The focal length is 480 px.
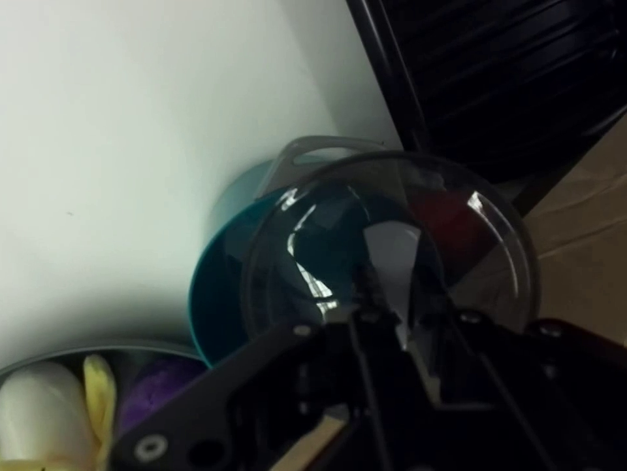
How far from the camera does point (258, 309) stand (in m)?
0.180

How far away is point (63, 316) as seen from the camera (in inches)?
11.05

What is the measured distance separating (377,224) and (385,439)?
10.4 centimetres

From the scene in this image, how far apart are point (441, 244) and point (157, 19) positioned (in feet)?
0.576

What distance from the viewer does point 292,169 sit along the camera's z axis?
192 mm

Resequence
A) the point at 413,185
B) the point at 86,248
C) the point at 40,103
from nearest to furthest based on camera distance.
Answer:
the point at 413,185 → the point at 40,103 → the point at 86,248

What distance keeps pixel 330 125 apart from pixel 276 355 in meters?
0.181

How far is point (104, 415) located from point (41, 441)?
36mm

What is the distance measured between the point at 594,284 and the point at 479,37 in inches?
5.63

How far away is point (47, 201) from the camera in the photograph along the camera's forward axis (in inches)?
10.11

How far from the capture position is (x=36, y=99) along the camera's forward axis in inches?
9.41

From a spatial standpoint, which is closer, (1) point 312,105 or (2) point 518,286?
(2) point 518,286

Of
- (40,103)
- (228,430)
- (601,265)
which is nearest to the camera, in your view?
(228,430)

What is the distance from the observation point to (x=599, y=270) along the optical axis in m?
0.196

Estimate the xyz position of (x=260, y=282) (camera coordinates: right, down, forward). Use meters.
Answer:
(-0.020, 0.018, 0.179)

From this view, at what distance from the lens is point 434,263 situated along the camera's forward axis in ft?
0.584

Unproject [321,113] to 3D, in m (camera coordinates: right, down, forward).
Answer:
(0.004, -0.067, 0.264)

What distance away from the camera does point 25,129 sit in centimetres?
24.3

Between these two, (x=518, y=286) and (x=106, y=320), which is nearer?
(x=518, y=286)

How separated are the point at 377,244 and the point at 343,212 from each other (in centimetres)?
1.7

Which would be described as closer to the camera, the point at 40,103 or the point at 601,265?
the point at 601,265

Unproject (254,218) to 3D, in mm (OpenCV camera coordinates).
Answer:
(-24, -7, 194)

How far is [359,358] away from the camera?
0.104 meters
